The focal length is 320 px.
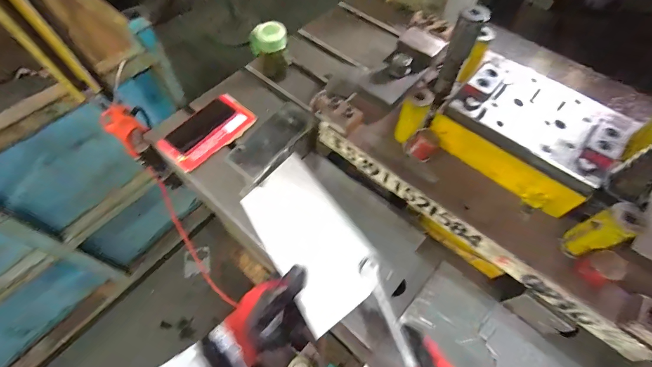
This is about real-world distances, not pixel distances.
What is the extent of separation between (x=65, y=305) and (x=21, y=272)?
339 millimetres

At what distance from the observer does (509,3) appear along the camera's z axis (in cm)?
207.2

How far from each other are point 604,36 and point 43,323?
2847 millimetres

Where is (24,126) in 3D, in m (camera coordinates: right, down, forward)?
(-0.741, -0.139, 0.781)

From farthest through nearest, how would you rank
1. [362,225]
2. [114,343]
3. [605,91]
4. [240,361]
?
1. [114,343]
2. [605,91]
3. [362,225]
4. [240,361]

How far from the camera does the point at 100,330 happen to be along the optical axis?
1.45m

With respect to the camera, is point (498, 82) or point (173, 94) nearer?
point (498, 82)

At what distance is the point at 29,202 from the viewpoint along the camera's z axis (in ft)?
3.04

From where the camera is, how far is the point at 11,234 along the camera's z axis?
934 millimetres

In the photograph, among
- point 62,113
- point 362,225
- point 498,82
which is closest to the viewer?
point 498,82

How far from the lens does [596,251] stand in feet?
1.41

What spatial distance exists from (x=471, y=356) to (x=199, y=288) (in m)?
1.46

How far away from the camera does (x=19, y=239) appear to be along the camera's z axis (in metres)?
0.96

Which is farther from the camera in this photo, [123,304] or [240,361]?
[123,304]

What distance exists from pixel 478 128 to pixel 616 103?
3.172ft

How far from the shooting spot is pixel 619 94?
3.654 ft

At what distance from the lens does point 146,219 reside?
1.37 meters

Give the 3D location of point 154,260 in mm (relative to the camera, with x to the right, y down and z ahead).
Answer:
(-825, 369, 1534)

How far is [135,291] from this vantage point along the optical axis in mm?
1534

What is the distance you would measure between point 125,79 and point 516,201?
999 mm

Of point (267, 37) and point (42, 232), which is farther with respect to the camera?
point (42, 232)

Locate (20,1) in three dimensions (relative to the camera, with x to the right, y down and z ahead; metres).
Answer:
(-0.504, -0.300, 0.525)

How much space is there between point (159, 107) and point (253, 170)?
0.74 meters
